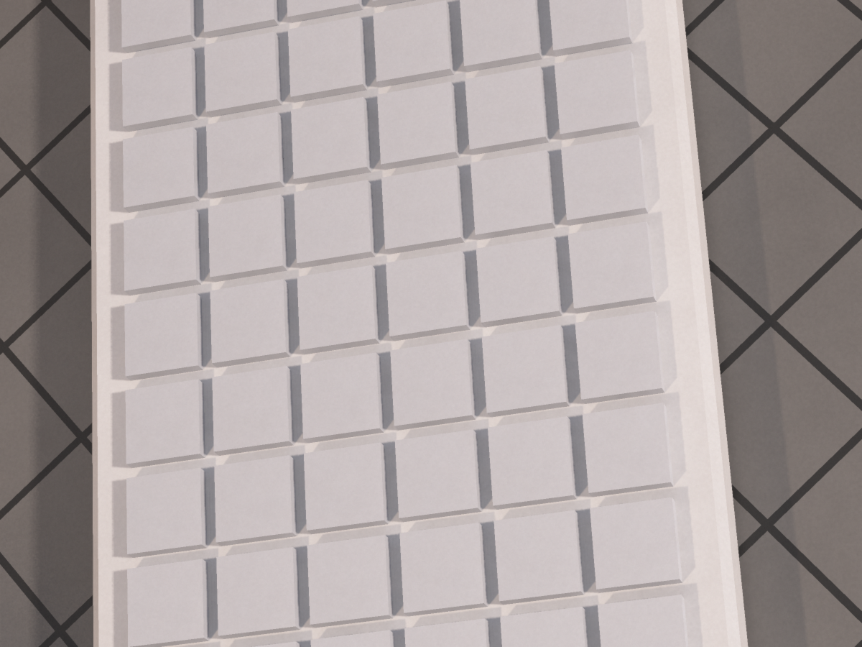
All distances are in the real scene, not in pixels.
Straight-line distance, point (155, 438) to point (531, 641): 4 inches.
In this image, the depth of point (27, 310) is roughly 21 inches.
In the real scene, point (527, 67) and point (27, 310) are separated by 5 inches, point to point.
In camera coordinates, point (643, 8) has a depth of 20 inches.
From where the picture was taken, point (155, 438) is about 20 inches away.
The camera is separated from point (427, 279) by 20 inches.
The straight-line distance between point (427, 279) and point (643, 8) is 3 inches.
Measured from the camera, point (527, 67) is 20 inches away.
